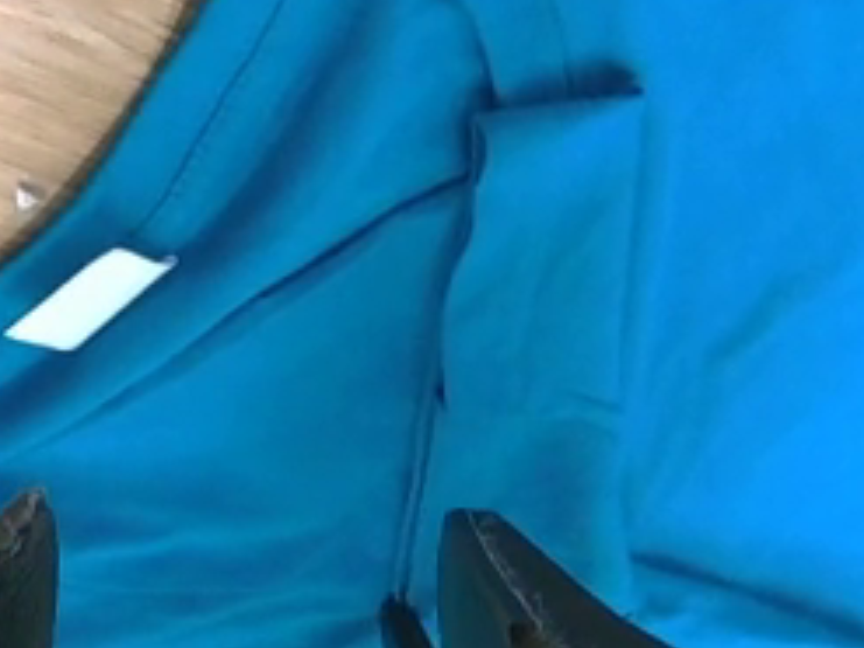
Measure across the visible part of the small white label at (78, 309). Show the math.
True size ≈ 2.6 cm
Edges: (33, 346), (145, 256)
Apparent size = √((145 - 33)² + (346 - 256)²) = 144 px
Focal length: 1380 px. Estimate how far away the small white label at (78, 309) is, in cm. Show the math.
Distance = focal length · true size / apparent size = 1380 · 2.6 / 144 = 24.9 cm
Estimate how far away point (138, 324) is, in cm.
25.0
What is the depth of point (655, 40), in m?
0.257
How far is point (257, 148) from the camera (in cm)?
23.5
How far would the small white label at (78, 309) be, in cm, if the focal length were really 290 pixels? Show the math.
Distance = focal length · true size / apparent size = 290 · 2.6 / 144 = 5.2 cm
